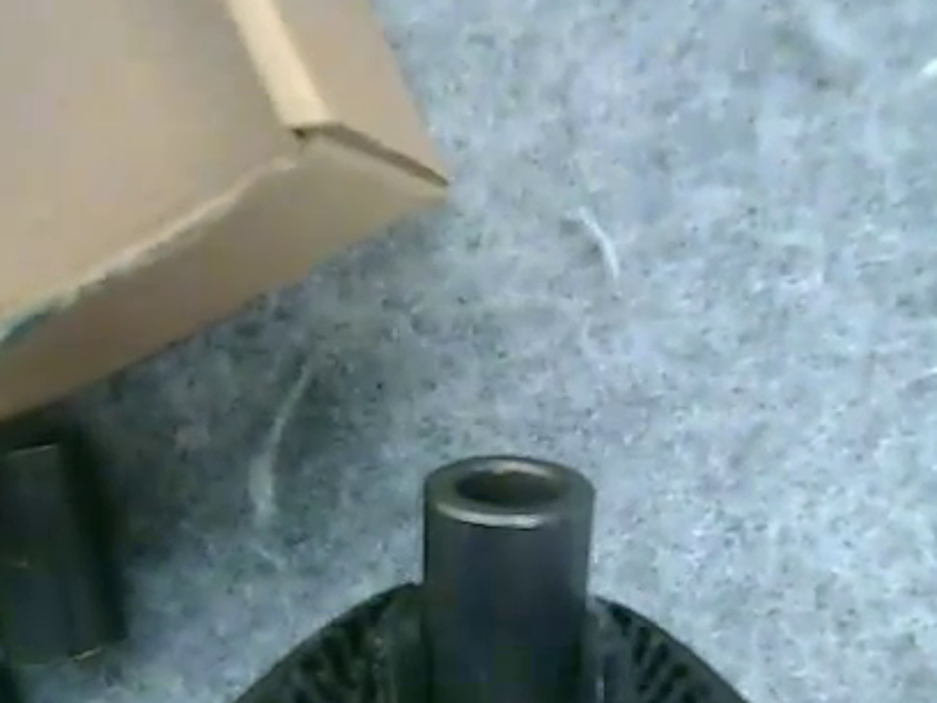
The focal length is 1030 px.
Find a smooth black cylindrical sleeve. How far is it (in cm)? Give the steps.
Pixel: (508, 522)
Edges: (424, 628), (583, 632)
Size in the image = √((583 - 424)² + (632 - 628)²) = 159 px
Actual size ≈ 1.8 cm
Distance = focal length × actual size / size in the image = 1030 × 1.8 / 159 = 11.7 cm
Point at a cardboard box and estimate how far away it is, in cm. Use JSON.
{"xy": [120, 104], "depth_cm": 16.1}
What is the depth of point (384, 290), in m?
0.16
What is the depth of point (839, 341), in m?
0.15
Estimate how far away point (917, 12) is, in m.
0.14
